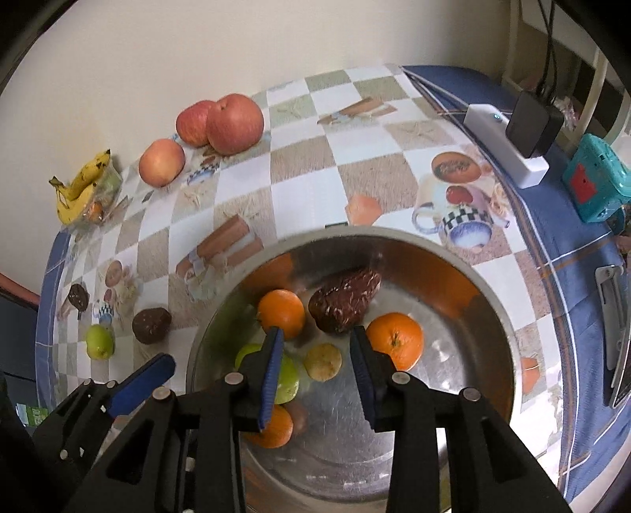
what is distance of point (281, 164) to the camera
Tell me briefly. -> 9.4 inches or so.
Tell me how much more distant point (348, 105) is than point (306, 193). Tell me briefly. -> 2.1 inches.
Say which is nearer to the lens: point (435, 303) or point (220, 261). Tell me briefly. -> I'd say point (435, 303).
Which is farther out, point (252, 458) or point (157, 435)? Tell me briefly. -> Point (252, 458) is deeper.
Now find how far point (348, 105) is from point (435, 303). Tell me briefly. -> The distance is about 10.8 inches.
